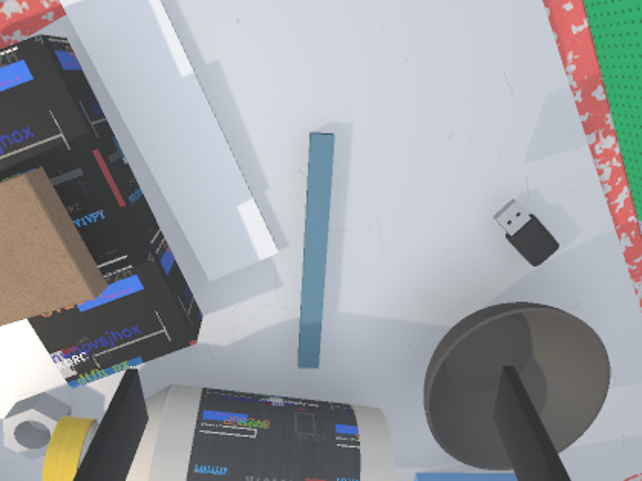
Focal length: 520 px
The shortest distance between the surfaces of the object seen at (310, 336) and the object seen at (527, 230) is 8 cm.
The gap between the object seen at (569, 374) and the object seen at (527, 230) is 2 cm.
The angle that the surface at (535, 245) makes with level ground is 1 degree.
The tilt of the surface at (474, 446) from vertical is 21 degrees.
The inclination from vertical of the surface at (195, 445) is 36 degrees.
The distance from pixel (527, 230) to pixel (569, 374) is 7 cm.
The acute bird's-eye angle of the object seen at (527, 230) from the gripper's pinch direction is 45 degrees.
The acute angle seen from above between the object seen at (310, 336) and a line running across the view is 86 degrees.
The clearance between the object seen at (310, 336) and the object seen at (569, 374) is 5 cm.
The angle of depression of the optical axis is 71 degrees.
